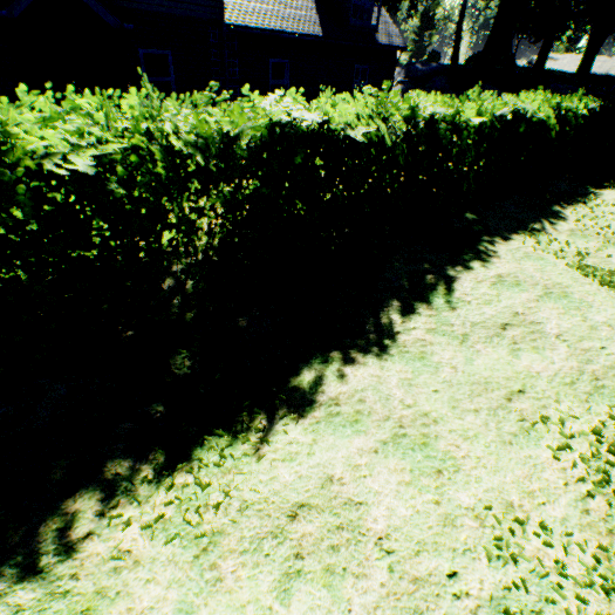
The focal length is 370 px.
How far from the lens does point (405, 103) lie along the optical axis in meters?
6.52

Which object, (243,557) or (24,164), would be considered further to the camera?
(24,164)

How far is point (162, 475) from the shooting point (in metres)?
3.37

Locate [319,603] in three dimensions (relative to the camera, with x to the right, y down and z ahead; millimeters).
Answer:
(85, 2046, 2564)

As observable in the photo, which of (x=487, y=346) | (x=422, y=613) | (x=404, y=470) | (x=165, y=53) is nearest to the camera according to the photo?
(x=422, y=613)

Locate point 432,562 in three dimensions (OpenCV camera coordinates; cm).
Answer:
(93, 189, 273)

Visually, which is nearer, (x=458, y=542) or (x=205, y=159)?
(x=458, y=542)

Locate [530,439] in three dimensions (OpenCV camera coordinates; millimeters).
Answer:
(2337, 1391, 3841)

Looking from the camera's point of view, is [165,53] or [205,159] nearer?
[205,159]

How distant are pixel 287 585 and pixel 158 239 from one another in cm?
376

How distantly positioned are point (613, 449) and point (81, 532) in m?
4.87

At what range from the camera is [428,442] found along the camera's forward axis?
370 centimetres

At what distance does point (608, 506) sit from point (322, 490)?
2.51 m

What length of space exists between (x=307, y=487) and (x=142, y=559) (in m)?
1.33

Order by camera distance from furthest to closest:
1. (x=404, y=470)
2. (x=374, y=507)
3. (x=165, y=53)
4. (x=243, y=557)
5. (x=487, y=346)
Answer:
1. (x=165, y=53)
2. (x=487, y=346)
3. (x=404, y=470)
4. (x=374, y=507)
5. (x=243, y=557)

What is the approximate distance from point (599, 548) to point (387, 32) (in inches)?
866

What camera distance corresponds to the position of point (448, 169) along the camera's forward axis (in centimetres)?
869

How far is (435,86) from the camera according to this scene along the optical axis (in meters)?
28.3

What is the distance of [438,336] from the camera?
522 cm

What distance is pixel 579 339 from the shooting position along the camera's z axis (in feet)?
16.8

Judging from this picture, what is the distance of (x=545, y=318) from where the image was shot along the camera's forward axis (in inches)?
215

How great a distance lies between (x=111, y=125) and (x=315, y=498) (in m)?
4.12

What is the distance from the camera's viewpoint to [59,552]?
281cm
